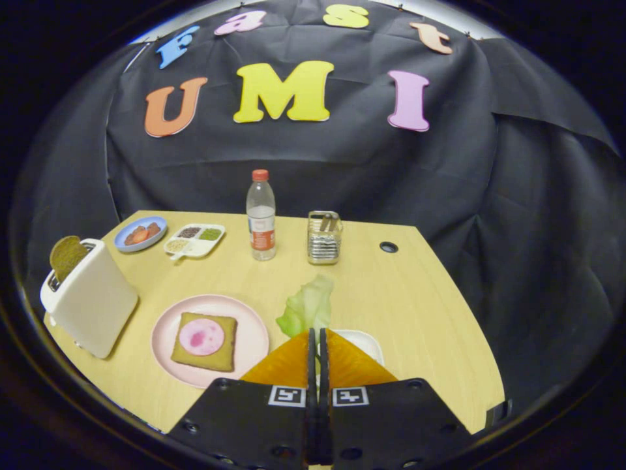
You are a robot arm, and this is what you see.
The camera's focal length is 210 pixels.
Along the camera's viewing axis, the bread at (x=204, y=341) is 25.1 centimetres out.
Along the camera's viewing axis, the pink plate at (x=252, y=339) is 28.3 centimetres out.
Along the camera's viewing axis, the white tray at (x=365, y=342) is 29.6 centimetres out.
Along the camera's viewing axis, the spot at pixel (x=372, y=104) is 59.0 centimetres out.
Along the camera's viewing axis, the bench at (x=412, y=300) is 39.5 centimetres out.
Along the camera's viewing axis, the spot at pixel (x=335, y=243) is 47.4 centimetres out.
